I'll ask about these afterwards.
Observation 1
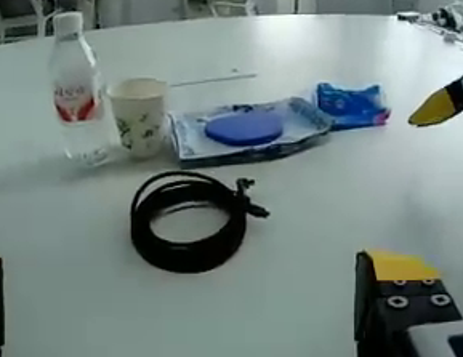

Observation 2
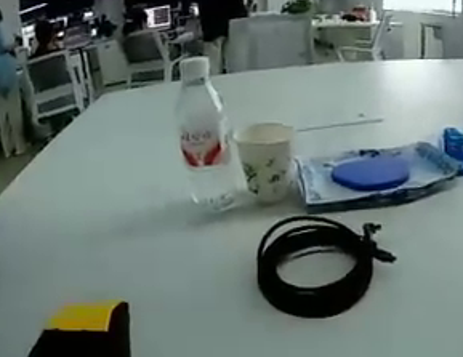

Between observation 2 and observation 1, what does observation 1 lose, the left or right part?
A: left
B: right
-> A
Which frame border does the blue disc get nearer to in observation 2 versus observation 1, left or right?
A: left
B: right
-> B
